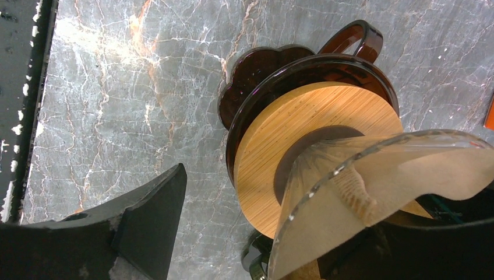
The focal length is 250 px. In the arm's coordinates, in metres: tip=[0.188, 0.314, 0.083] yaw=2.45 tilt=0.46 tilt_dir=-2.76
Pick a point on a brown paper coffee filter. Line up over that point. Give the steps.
Brown paper coffee filter: at (380, 179)
Going straight down, the gripper lands at: (243, 169)
Error right in the image ≈ 0.027 m
Error up in the image ≈ 0.039 m (as if seen from straight overhead; perspective puts the point's pixel below the landing spot)
Image right, in the arm's axes = (cos(yaw), sin(yaw)) = (cos(2.45), sin(2.45)) = (-0.770, 0.638)
Image up, in the arm's axes = (-sin(yaw), cos(yaw)) = (-0.638, -0.770)
Move = error right · image right + error up · image up = 0.027 · (-0.770, 0.638) + 0.039 · (-0.638, -0.770) = (-0.046, -0.013) m
Goal = tip + move = (0.188, 0.314) + (-0.046, -0.013) = (0.142, 0.301) m
Distance to move = √((-0.046)² + (-0.013)²) = 0.048 m
Already lined up (within 0.02 m)? 0.048 ≥ 0.02, so no
